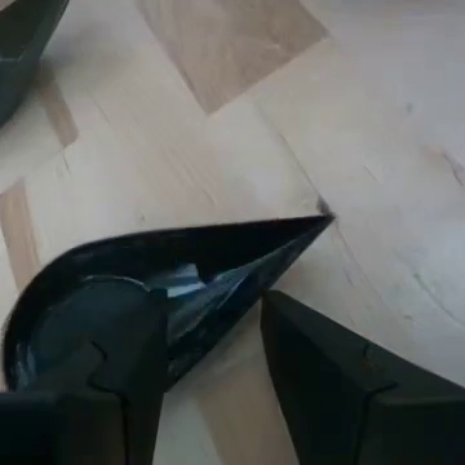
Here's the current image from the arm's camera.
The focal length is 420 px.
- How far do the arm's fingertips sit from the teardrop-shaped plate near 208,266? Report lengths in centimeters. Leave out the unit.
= 1.1
